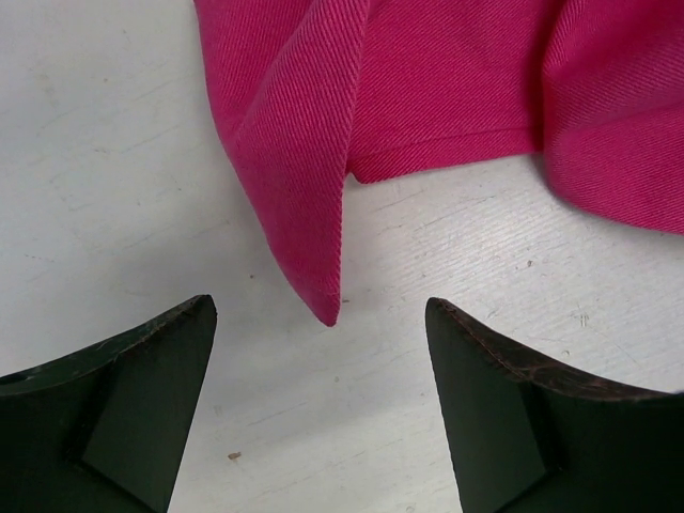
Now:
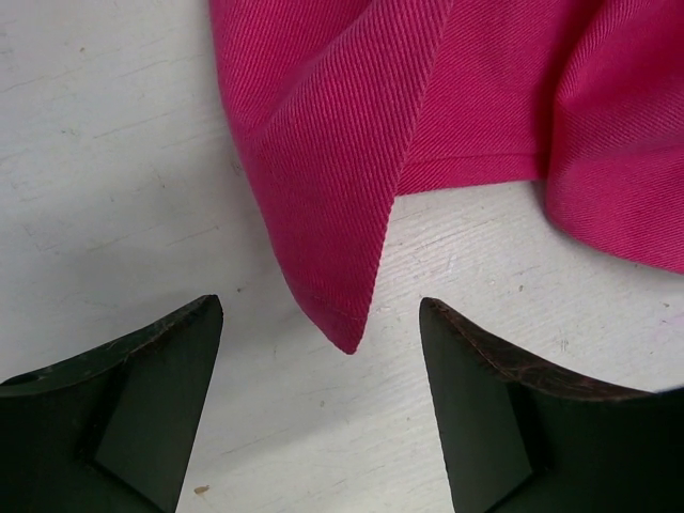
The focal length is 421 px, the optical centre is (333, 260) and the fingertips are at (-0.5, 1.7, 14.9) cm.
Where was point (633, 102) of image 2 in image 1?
[617, 63]
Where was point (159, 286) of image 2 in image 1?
[183, 276]
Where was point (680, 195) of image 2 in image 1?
out of view
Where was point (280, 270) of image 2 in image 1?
[272, 254]
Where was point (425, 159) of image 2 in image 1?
[404, 144]
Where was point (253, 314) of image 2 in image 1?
[266, 298]
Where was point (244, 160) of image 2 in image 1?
[232, 160]
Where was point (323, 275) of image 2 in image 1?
[299, 255]
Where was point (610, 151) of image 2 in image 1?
[599, 116]
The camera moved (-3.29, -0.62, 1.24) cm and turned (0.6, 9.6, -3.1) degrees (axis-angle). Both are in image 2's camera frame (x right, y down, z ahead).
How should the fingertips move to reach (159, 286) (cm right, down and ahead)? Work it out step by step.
In image 1: (183, 276)
Lens distortion: small
Without the rotation = (183, 276) rotated by (-0.6, -9.6, 3.1) degrees = (97, 271)
Parallax in x = 97 - 159 = -62 px
Pixels from centre = 97 - 333 = -236 px
Depth = (focal length * move right - pixels from centre * move ahead) / parallax = (421 * (-3.29) - (-236) * 1.24) / (-62) = (-1385.09 - (-292.64)) / (-62) = -1092.45 / (-62) = 17.6 cm
Right of the camera = (x - centre x) * depth / focal length = (159 - 333) * 17.6 / 421 = -7.3 cm
Down from the camera = (y - centre y) * depth / focal length = (286 - 260) * 17.6 / 421 = 1.1 cm
From the fingertips = (right, down, depth) - fingertips = (-7.3, 1.1, 17.6) - (-0.5, 1.7, 14.9) = (-6.8, -0.6, 2.7) cm
Between the fingers? no
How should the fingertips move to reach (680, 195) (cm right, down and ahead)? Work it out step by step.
In image 1: out of view, so can't triangulate
Depth by eye ≈ 19.5 cm
Right of the camera ≈ 16.3 cm
Down from the camera ≈ -3.1 cm
From the fingertips = (right, down, depth) - fingertips = (16.3, -3.1, 19.5) - (-0.5, 1.7, 14.9) = (16.8, -4.8, 4.6) cm
Between the fingers? no
